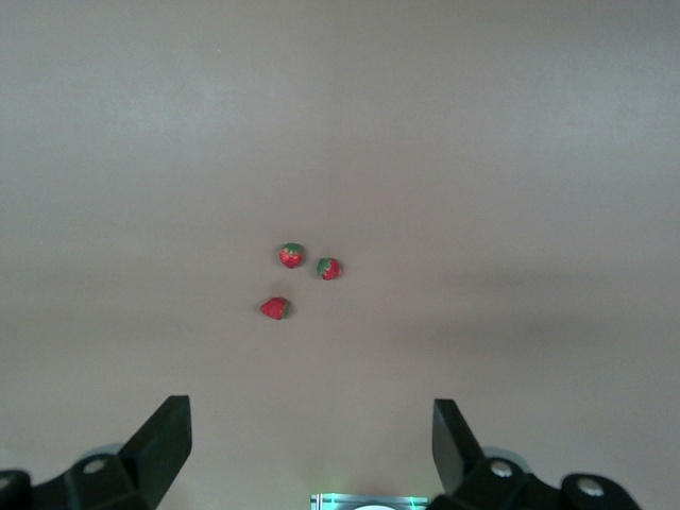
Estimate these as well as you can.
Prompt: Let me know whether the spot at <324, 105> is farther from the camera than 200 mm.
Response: Yes

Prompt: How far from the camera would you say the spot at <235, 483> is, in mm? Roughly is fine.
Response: Approximately 680 mm.

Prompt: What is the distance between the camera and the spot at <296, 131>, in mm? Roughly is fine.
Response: Maybe 555 mm.

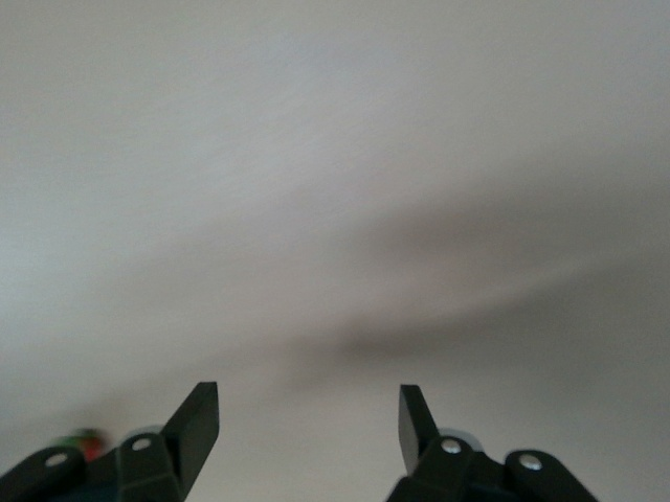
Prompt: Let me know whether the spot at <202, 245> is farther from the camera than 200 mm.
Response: Yes

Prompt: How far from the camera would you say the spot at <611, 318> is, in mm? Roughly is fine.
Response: Approximately 213 mm.

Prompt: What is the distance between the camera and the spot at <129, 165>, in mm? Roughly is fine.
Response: Maybe 232 mm.

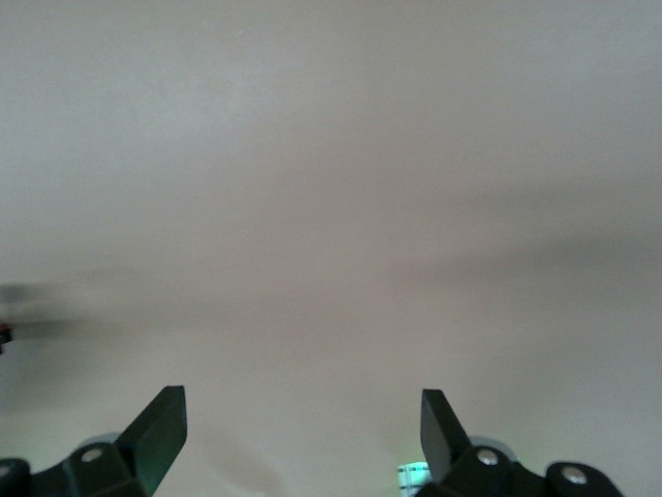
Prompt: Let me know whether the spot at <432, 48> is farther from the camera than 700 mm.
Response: No

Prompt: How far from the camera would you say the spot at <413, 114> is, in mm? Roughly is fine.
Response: Approximately 497 mm.

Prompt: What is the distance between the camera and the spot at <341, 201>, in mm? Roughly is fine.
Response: Maybe 539 mm.

